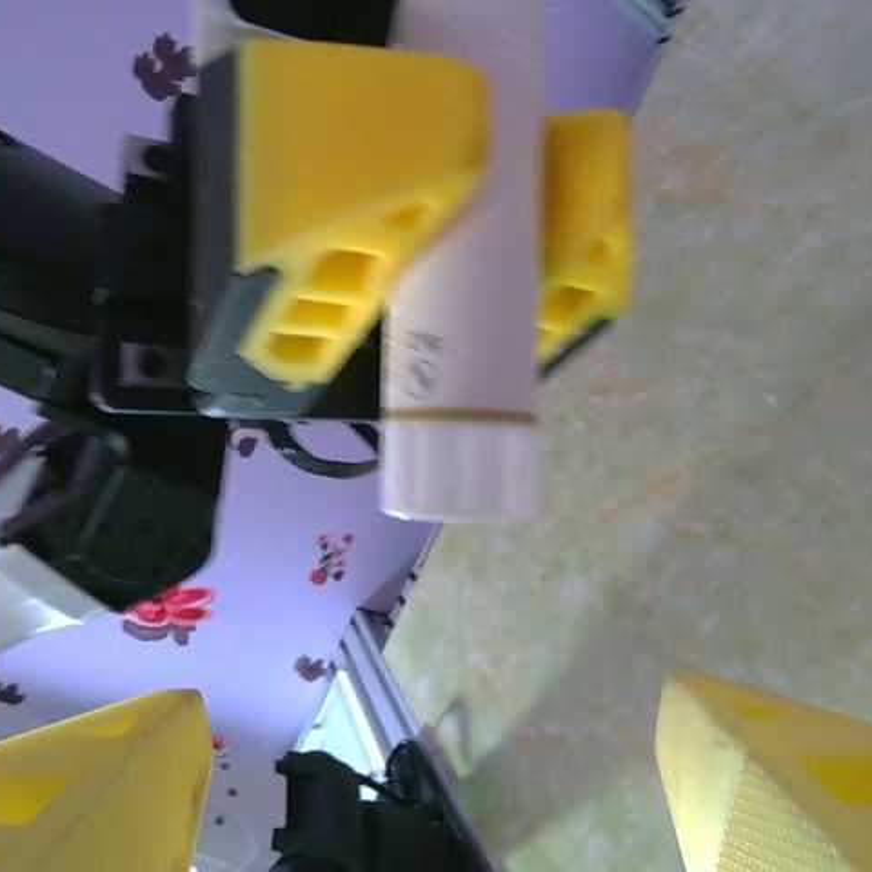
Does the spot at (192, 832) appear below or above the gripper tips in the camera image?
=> below
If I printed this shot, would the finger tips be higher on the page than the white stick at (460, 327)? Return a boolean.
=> false
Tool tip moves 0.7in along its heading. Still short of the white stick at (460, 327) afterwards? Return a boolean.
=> true
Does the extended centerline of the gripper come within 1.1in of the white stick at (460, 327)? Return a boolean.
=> false
